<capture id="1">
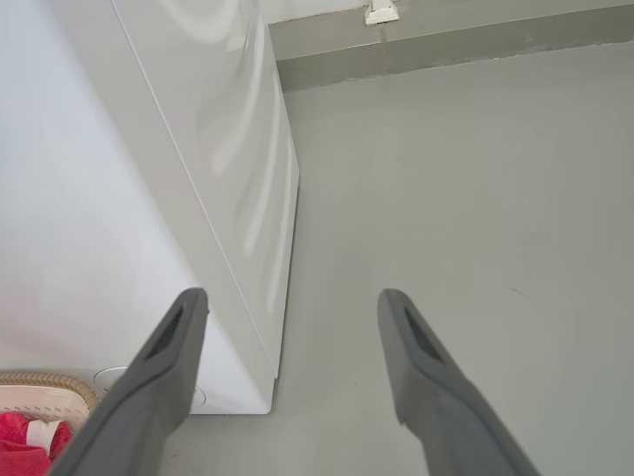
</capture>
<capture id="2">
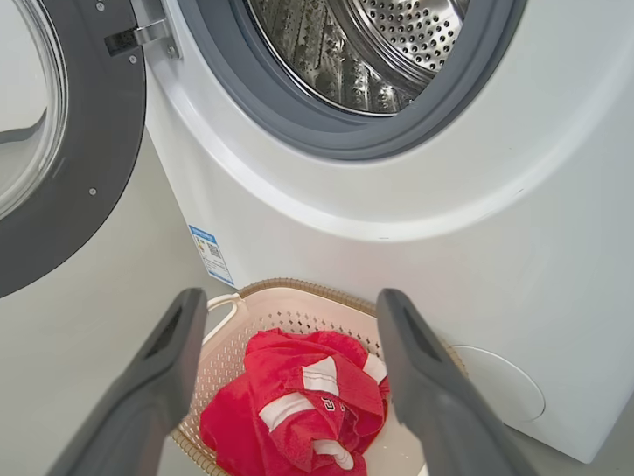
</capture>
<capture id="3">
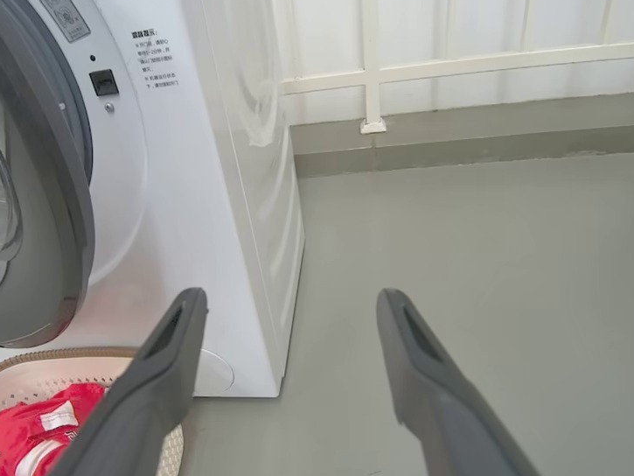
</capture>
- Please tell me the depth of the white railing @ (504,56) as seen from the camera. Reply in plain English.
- The distance from the camera to the white railing @ (504,56) is 1220 millimeters.
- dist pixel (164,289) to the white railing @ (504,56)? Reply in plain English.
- distance from pixel (164,289) to the white railing @ (504,56) is roughly 1134 millimeters
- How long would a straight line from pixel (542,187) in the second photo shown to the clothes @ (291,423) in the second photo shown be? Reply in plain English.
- The vector from pixel (542,187) in the second photo shown to the clothes @ (291,423) in the second photo shown has a length of 299 millimeters.
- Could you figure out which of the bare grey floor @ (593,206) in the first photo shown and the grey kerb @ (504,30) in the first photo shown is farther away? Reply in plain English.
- Comparing how far the bare grey floor @ (593,206) in the first photo shown and the grey kerb @ (504,30) in the first photo shown are from the camera, the farther is the grey kerb.
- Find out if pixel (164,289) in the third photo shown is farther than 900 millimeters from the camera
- no
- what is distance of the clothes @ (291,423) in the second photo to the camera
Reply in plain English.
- The clothes @ (291,423) in the second photo appears at a camera distance of 412 millimeters.
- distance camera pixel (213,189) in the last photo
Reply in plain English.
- The distance from the camera to pixel (213,189) in the last photo is 423 millimeters.
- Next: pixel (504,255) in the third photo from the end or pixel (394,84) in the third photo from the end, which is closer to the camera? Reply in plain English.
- Of pixel (504,255) in the third photo from the end and pixel (394,84) in the third photo from the end, the lower depth value goes to pixel (504,255) in the third photo from the end.
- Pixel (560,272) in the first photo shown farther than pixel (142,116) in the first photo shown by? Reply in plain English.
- Behind pixel (142,116) in the first photo shown, at a greater camera distance, sits pixel (560,272) in the first photo shown, by 310 millimeters.
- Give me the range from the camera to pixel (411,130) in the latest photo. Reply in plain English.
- Along the camera's viewing axis, pixel (411,130) in the latest photo is 1298 millimeters out.
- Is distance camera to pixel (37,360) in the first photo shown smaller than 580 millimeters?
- yes
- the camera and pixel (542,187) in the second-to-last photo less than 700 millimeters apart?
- yes
